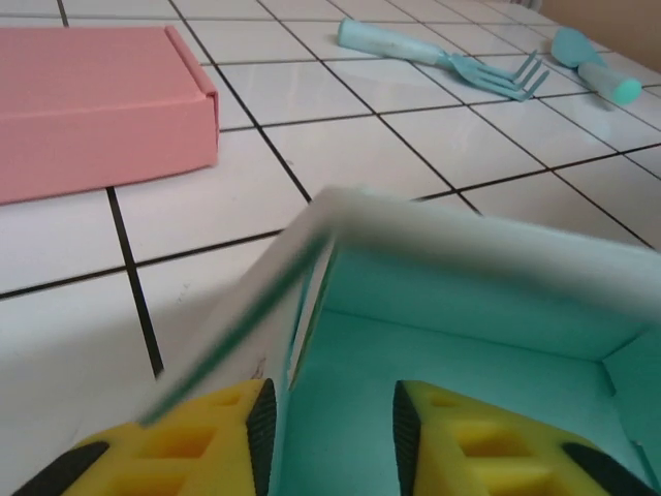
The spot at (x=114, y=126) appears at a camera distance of 19.4 centimeters.
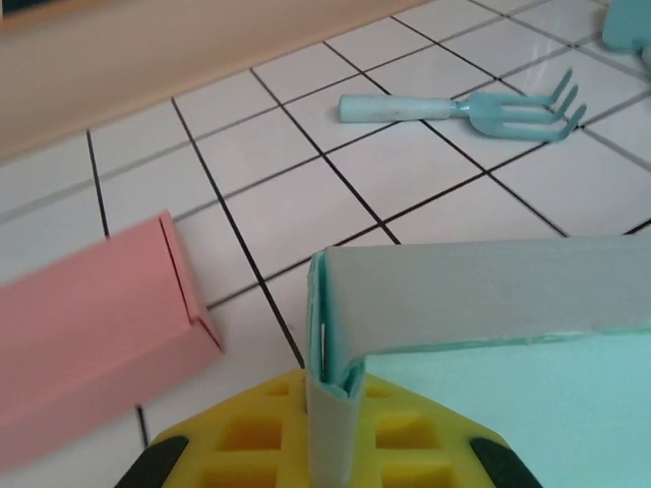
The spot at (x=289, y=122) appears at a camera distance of 40.6 centimeters.
